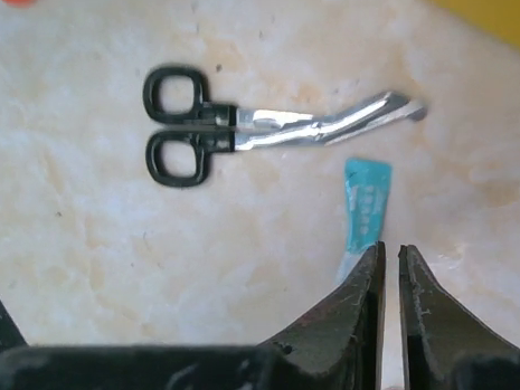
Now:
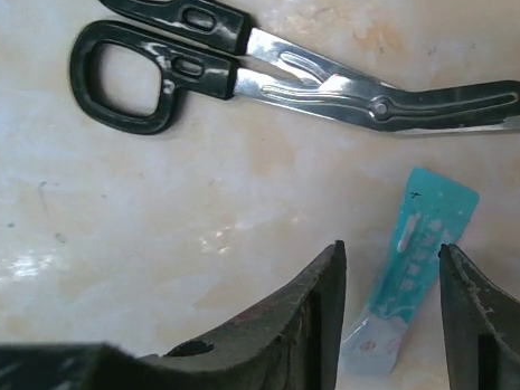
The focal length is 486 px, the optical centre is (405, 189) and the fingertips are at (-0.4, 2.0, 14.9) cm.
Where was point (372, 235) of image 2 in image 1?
[336, 208]
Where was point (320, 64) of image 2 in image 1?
[277, 119]
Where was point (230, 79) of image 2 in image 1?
[231, 142]
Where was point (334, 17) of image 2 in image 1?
[277, 90]
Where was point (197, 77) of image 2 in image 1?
[213, 146]
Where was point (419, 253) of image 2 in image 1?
[364, 209]
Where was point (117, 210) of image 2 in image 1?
[188, 237]
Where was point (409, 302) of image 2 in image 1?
[369, 240]
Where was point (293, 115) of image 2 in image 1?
[271, 151]
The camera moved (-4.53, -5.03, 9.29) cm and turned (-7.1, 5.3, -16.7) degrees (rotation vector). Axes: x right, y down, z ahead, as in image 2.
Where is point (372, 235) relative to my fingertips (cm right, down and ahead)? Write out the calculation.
Match in image 1: (336, 208)
Lens distortion: small
With the camera's turn undone = (336, 208) rotated by (7.1, -5.3, 16.7) degrees = (296, 120)
Parallax in y = 120 - 235 = -115 px
Pixels from centre = 120 - 189 = -69 px
Depth = (focal length * move down - pixels from centre * move ahead) / parallax = (486 * (-5.03) - (-69) * 9.29) / (-115) = (-2444.58 - (-641.01)) / (-115) = -1803.57 / (-115) = 15.7 cm
Right of the camera = (x - centre x) * depth / focal length = (372 - 405) * 15.7 / 486 = -1.1 cm
Down from the camera = (y - centre y) * depth / focal length = (235 - 189) * 15.7 / 486 = 1.5 cm
Offset = (right, down, depth) - fingertips = (-1.1, 1.5, 15.7) - (-0.4, 2.0, 14.9) = (-0.7, -0.5, 0.8) cm
Between the fingers? maybe
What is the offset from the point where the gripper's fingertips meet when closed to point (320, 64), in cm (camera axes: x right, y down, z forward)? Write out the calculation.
Match in image 1: (277, 119)
Lens distortion: small
With the camera's turn undone = (277, 119) rotated by (7.1, -5.3, 16.7) degrees = (260, 11)
Parallax in x = 260 - 320 = -60 px
Pixels from centre = 260 - 405 = -145 px
Depth = (focal length * move right - pixels from centre * move ahead) / parallax = (486 * (-4.53) - (-145) * 9.29) / (-60) = (-2201.58 - (-1347.05)) / (-60) = -854.53 / (-60) = 14.2 cm
Right of the camera = (x - centre x) * depth / focal length = (320 - 405) * 14.2 / 486 = -2.5 cm
Down from the camera = (y - centre y) * depth / focal length = (64 - 189) * 14.2 / 486 = -3.7 cm
Offset = (right, down, depth) - fingertips = (-2.5, -3.7, 14.2) - (-0.4, 2.0, 14.9) = (-2.1, -5.7, -0.7) cm
Between the fingers? no
